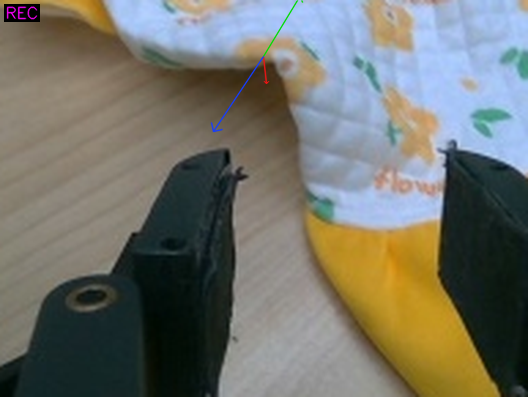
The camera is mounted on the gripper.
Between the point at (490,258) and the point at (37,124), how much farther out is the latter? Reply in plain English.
Something like 126 millimetres.
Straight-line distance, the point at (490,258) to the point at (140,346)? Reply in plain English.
That's roughly 51 millimetres.
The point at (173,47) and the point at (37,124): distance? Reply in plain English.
Around 61 millimetres, point to point.
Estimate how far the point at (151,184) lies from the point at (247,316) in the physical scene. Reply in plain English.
It's about 56 millimetres.
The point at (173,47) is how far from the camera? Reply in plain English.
Roughly 188 millimetres from the viewpoint.
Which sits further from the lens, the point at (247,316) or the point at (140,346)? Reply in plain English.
The point at (247,316) is deeper.
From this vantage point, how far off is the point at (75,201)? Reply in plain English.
Roughly 195 millimetres.
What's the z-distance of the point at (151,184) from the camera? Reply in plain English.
It's about 199 millimetres away.
